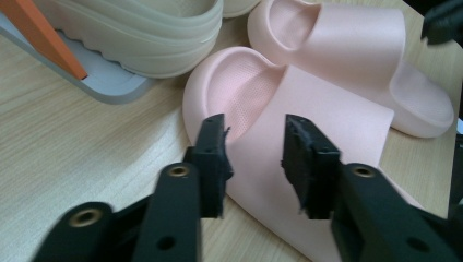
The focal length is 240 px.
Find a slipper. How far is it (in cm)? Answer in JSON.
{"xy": [244, 87], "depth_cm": 19.4}
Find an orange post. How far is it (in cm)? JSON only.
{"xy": [18, 15], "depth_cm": 13.9}
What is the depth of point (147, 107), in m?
0.184
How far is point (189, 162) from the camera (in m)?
0.083
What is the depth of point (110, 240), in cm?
5.8
